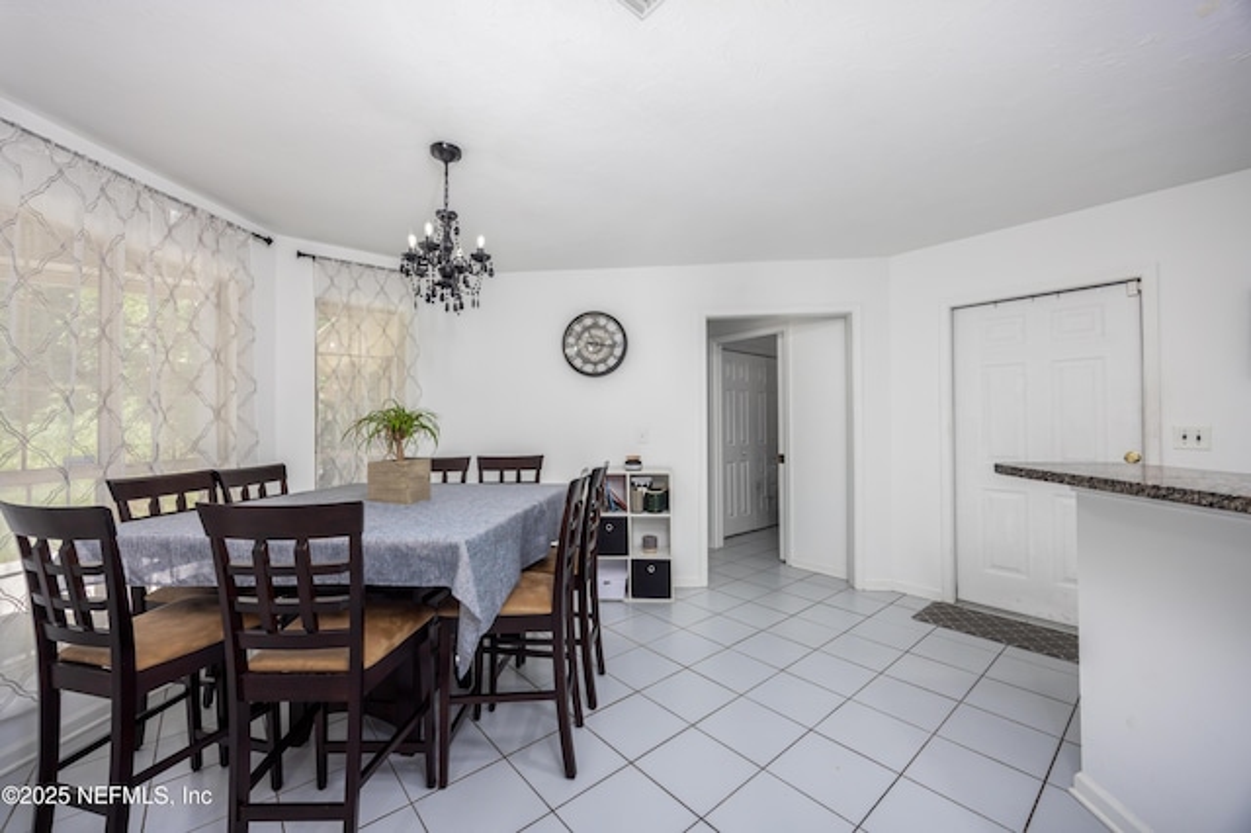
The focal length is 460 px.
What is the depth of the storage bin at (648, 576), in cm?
331.2
